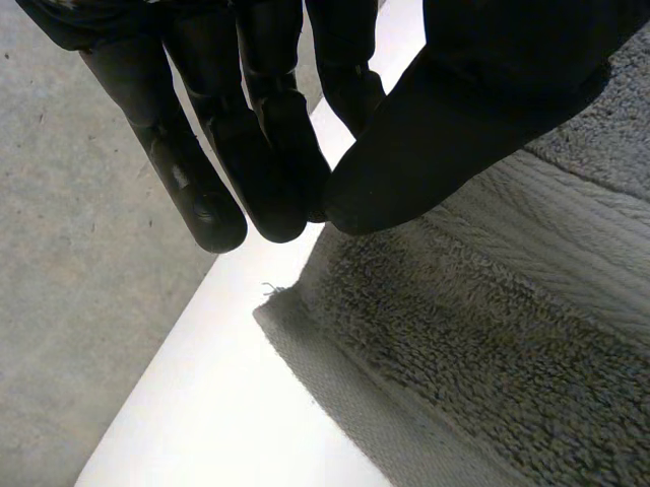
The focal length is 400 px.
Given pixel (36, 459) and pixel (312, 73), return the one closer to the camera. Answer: pixel (36, 459)
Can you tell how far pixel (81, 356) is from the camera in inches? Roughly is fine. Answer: 19
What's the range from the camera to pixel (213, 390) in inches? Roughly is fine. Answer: 15
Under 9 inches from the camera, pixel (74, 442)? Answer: No
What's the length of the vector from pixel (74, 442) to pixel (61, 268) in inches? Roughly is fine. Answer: 9
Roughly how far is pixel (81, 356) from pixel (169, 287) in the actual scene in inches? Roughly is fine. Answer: 5
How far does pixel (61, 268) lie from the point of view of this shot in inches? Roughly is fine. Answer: 19
